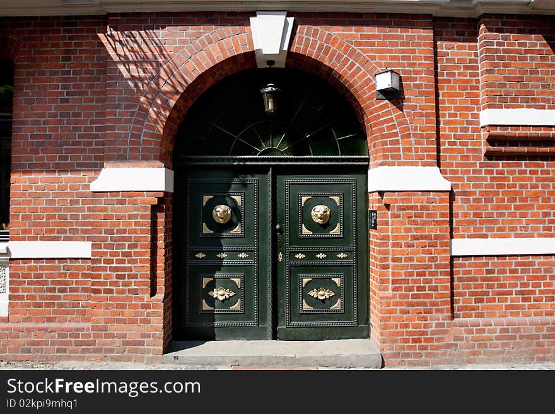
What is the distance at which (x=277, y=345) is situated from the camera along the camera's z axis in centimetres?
450

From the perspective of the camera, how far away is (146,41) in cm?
432

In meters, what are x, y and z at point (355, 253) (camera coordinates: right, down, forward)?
(0.98, 0.58, 4.71)

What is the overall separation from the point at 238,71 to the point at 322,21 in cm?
115

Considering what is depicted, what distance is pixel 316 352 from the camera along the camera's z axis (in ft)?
14.1

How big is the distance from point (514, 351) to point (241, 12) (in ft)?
16.4

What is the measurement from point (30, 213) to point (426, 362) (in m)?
4.85

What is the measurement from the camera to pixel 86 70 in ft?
14.6

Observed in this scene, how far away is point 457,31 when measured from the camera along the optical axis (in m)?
4.51

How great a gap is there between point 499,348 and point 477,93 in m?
2.97

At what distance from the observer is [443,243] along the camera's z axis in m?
4.30

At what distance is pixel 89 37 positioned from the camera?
176 inches

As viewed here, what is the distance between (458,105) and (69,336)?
17.2ft

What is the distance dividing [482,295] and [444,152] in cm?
173

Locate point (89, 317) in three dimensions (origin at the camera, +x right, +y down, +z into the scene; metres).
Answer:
(-2.18, 1.28, 4.35)

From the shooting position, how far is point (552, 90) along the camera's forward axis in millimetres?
4426

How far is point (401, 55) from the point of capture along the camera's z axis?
14.3 feet

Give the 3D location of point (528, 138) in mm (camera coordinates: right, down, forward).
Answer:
(2914, -790, 4363)
